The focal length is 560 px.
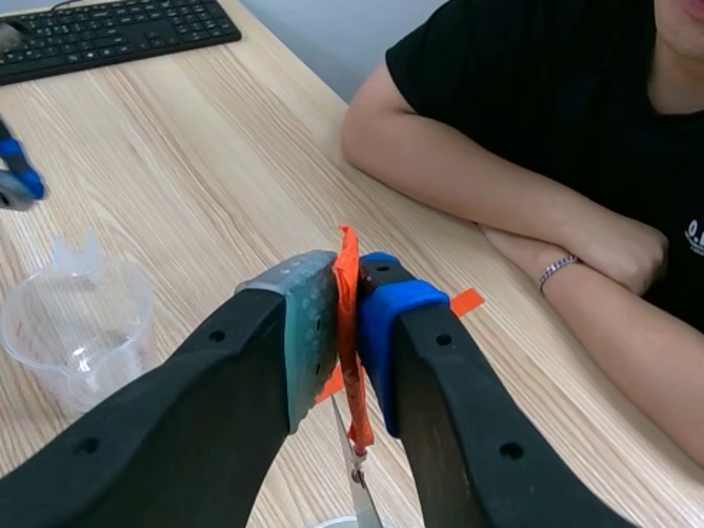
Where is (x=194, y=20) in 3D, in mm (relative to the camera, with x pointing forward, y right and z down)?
(769, -211, -329)

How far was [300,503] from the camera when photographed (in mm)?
412

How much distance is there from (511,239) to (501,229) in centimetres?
1.5

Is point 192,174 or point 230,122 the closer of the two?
point 192,174

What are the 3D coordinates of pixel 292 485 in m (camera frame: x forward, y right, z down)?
(0.419, -0.044, 0.165)

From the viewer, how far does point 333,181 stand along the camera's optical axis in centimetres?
62.6

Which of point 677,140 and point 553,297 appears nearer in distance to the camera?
point 677,140

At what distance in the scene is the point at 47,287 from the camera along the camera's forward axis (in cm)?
41.5

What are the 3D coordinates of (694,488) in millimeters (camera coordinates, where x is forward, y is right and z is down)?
(444, 289, 190)

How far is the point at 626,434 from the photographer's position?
0.470m

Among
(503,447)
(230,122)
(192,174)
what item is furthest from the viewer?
(230,122)

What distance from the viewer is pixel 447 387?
0.076 m

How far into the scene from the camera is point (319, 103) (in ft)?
2.339

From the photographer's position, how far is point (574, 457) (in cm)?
45.3

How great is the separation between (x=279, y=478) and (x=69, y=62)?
55.3 centimetres

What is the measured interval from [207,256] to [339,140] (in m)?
0.224

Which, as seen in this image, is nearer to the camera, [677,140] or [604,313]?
[677,140]

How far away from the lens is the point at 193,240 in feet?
1.814

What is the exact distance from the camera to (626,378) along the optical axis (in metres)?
0.478

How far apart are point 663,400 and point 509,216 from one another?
21.7cm

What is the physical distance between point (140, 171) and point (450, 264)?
33.7 cm

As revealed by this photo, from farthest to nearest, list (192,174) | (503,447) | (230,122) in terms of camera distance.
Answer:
(230,122)
(192,174)
(503,447)

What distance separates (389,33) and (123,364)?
0.693 meters
